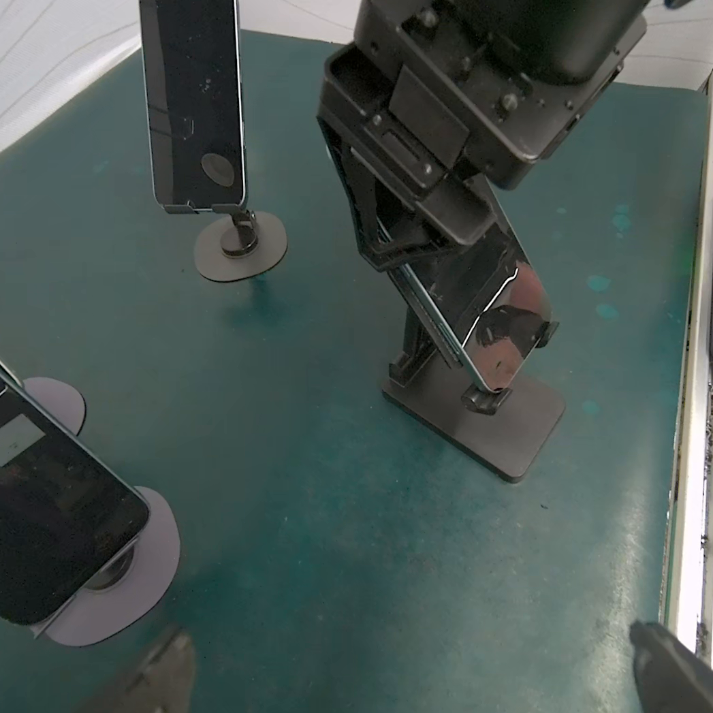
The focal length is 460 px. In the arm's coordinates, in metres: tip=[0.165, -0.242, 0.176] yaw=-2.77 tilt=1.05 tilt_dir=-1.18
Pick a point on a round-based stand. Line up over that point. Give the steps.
Round-based stand: at (222, 267)
Spot straight below the gripper: (425, 691)
Gap right in the picture ≈ -0.170 m
Gap up in the picture ≈ 0.291 m
Picture right, in the arm's axes = (cos(yaw), sin(yaw)) = (cos(-2.77), sin(-2.77)) = (-0.932, -0.363)
Picture up, in the arm's axes = (-sin(yaw), cos(yaw)) = (0.363, -0.932)
Move = gap right × picture right + gap up × picture up = -0.170 × (-0.932, -0.363) + 0.291 × (0.363, -0.932) = (0.264, -0.210) m
New position = tip + move = (0.165, -0.242) + (0.264, -0.210) = (0.429, -0.452) m
Length of the move = √(0.264² + (-0.210)²) = 0.337 m
Lined up to begin with (within 0.02 m)? 0.337 ≥ 0.02, so no
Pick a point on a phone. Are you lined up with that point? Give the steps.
Phone: at (190, 29)
Spot straight below the gripper: (425, 691)
Gap right in the picture ≈ -0.159 m
Gap up in the picture ≈ 0.371 m
Picture right, in the arm's axes = (cos(yaw), sin(yaw)) = (cos(-2.77), sin(-2.77)) = (-0.932, -0.363)
Picture up, in the arm's axes = (-sin(yaw), cos(yaw)) = (0.363, -0.932)
Move = gap right × picture right + gap up × picture up = -0.159 × (-0.932, -0.363) + 0.371 × (0.363, -0.932) = (0.283, -0.288) m
New position = tip + move = (0.165, -0.242) + (0.283, -0.288) = (0.448, -0.530) m
Length of the move = √(0.283² + (-0.288)²) = 0.404 m
Lined up (within 0.02 m)? 0.404 ≥ 0.02, so no
